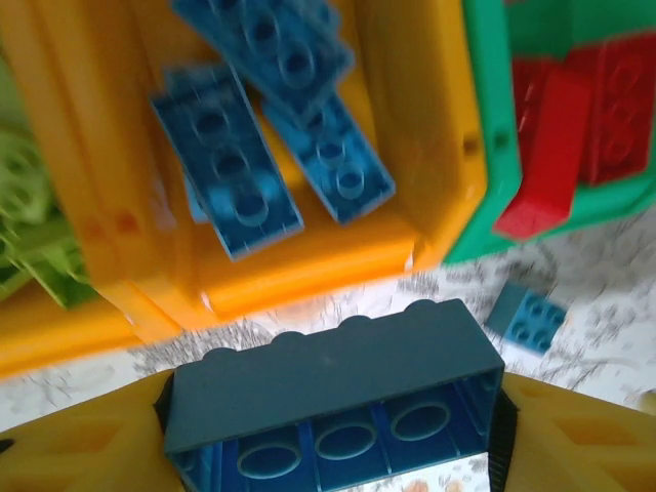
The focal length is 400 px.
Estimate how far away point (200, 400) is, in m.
0.08
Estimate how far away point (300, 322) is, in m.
0.22
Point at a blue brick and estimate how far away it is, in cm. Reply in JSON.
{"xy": [367, 400], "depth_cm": 7.3}
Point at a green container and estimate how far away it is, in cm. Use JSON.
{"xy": [543, 26], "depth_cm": 20.7}
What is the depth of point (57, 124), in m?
0.11
